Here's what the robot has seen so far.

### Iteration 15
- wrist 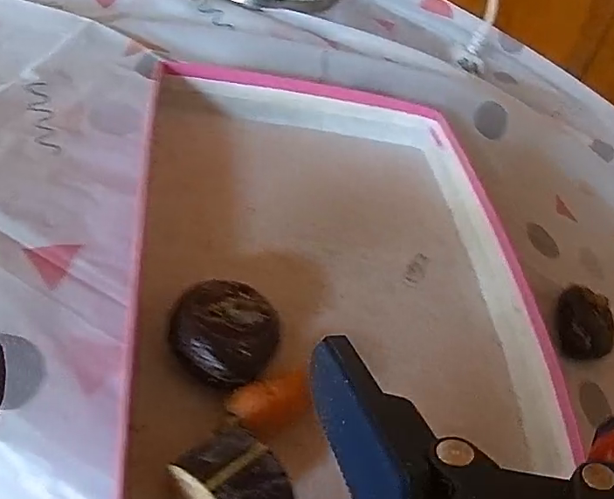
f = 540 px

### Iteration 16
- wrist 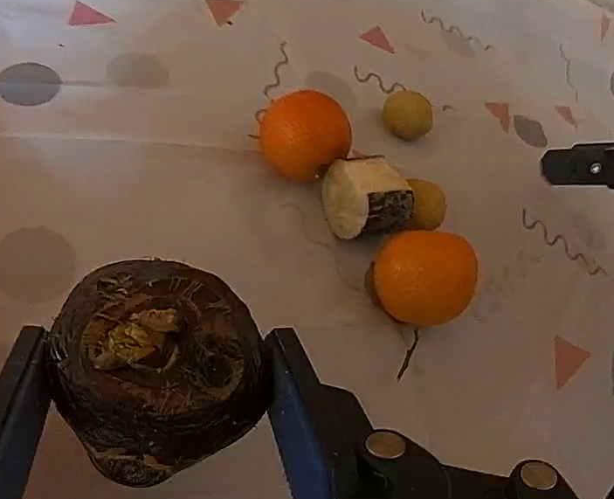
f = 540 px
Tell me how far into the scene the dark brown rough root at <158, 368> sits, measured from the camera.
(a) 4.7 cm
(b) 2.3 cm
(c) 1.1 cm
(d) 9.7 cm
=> d
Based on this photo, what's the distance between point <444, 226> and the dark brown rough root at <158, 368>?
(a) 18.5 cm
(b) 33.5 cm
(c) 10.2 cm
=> a
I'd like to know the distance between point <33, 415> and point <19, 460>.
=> 1.2 cm
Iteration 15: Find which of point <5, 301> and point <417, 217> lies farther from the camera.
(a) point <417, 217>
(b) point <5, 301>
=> a
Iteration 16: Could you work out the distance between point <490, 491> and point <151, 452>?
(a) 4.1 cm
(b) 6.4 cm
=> b
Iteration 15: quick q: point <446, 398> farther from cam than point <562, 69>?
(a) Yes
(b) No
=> b
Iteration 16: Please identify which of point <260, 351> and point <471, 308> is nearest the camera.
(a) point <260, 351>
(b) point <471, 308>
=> a
